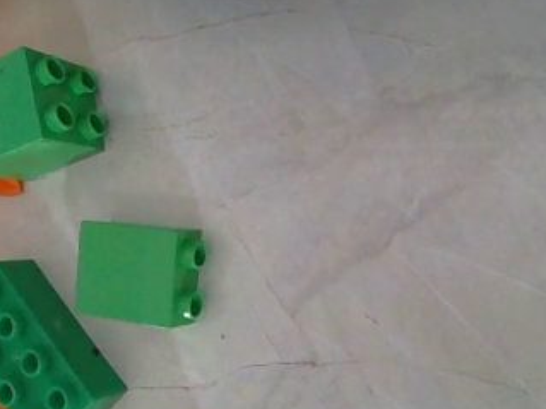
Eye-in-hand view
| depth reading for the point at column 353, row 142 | 20 centimeters |
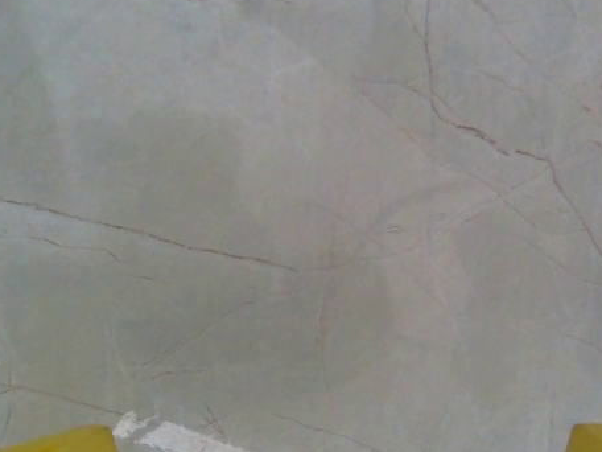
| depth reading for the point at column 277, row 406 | 12 centimeters |
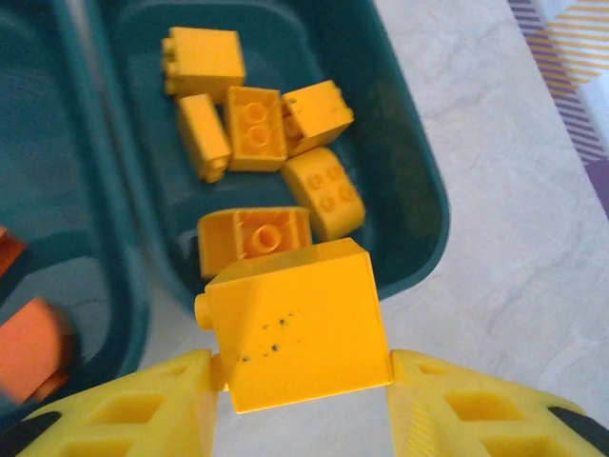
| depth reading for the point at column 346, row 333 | 8 centimeters |
